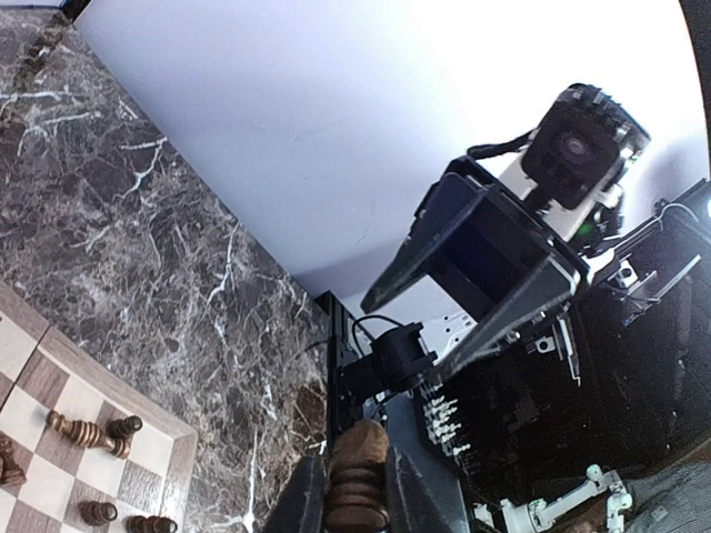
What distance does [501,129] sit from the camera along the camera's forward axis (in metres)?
0.59

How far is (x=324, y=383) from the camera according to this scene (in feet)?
1.77

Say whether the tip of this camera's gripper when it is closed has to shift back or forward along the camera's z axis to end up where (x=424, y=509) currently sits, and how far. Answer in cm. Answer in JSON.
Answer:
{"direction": "back", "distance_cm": 2.6}

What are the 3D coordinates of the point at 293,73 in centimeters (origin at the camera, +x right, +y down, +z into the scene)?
(-8.1, -30.2, 53.7)

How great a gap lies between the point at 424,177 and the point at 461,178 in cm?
47.1

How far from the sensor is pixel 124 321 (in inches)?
11.55

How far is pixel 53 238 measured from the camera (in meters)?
0.26

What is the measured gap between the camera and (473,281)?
212 millimetres

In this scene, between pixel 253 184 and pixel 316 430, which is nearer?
pixel 316 430

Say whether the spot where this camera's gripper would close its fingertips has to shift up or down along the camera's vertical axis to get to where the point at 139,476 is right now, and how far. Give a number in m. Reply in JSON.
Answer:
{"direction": "down", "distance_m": 0.085}

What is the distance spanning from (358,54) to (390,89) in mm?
75

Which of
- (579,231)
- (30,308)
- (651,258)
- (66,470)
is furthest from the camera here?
(651,258)

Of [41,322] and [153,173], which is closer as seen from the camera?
[41,322]

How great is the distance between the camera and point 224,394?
14.00 inches

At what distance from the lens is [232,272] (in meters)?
0.49

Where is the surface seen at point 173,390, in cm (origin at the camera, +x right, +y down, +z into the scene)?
(-15.2, 10.8, 30.2)

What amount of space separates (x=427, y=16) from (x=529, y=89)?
8.43 inches

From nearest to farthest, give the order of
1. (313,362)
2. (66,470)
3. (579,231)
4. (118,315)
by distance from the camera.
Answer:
(66,470) → (579,231) → (118,315) → (313,362)

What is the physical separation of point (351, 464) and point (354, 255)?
620 mm

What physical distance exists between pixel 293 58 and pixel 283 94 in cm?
6.1

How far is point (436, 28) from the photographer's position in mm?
504

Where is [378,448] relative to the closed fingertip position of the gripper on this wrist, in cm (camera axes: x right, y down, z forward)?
(0.7, -0.3, 0.8)

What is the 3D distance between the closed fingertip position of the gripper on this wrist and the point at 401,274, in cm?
8.7

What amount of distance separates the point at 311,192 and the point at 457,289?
0.46 metres

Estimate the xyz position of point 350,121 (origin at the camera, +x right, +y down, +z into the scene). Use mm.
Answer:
(7, -235, 582)

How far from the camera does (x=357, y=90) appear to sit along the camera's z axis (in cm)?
55.6
